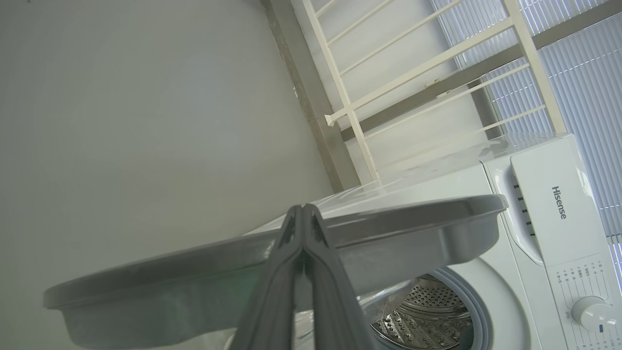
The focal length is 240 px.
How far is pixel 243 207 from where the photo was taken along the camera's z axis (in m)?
0.801

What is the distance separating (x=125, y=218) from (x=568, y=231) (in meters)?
0.812

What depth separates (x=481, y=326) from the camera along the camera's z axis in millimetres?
401

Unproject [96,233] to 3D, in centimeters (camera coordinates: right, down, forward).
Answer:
(-45.1, 13.8, 48.7)

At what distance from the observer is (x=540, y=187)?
0.313 metres

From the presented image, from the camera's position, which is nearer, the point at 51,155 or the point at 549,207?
the point at 549,207

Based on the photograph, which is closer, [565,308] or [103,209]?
[565,308]

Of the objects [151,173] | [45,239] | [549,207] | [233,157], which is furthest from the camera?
[233,157]

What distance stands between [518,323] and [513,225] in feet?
0.561

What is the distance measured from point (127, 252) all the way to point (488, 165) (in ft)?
2.343

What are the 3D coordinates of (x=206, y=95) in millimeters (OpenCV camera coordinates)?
(-362, -257, 825)

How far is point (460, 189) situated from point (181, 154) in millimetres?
690

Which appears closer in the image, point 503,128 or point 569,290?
point 569,290

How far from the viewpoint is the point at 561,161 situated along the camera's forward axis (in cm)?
29.8

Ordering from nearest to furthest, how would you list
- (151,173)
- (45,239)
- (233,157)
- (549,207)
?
(549,207) → (45,239) → (151,173) → (233,157)

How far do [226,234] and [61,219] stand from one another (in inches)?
14.64

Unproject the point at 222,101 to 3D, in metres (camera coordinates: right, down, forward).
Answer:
(-0.323, -0.246, 0.873)

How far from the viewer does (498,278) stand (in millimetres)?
370

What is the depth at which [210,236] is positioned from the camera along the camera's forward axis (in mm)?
679

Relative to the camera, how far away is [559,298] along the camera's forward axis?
32.8 centimetres

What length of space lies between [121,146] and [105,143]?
0.108 ft

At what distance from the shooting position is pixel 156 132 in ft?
2.132

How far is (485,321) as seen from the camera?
0.396m
